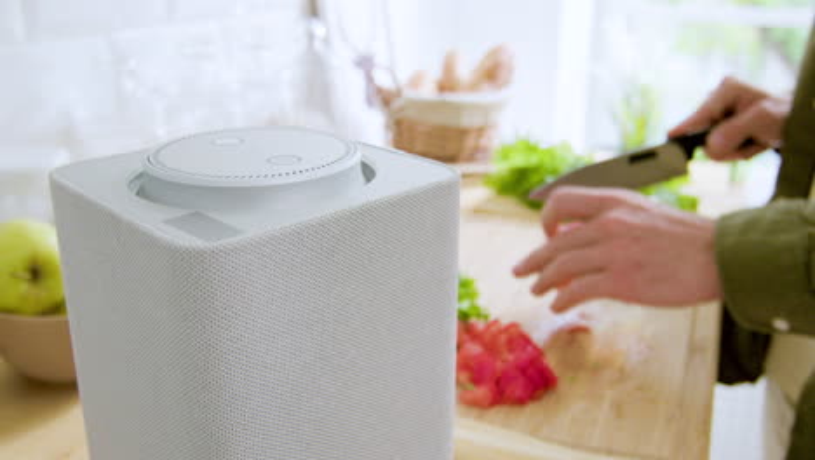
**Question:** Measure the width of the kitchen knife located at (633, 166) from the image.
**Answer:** 1.4 in

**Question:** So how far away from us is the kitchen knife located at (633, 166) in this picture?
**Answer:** 48.6 in

